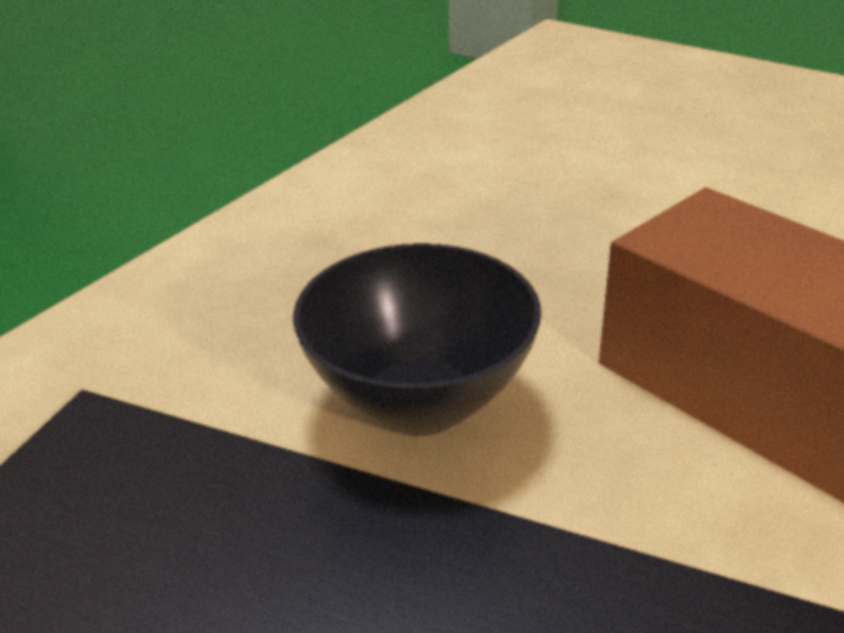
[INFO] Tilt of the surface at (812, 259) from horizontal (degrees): 0 deg
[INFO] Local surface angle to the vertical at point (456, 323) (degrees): 34 deg
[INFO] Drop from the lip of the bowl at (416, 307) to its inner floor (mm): 45 mm
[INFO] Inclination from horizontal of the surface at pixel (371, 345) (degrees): 53 deg
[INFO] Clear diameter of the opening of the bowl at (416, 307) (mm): 94 mm
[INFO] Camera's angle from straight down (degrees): 54 deg
